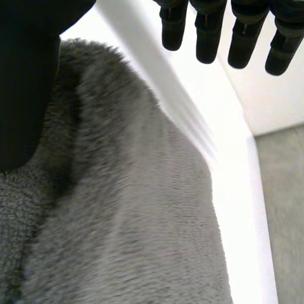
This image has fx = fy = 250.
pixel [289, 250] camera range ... 64.6 cm
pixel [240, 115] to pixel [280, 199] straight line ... 28.2 cm
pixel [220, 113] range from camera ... 55.4 cm
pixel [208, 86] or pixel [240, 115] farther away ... pixel [240, 115]
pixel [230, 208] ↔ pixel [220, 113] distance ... 21.5 cm
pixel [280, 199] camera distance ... 73.3 cm
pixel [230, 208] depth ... 45.2 cm
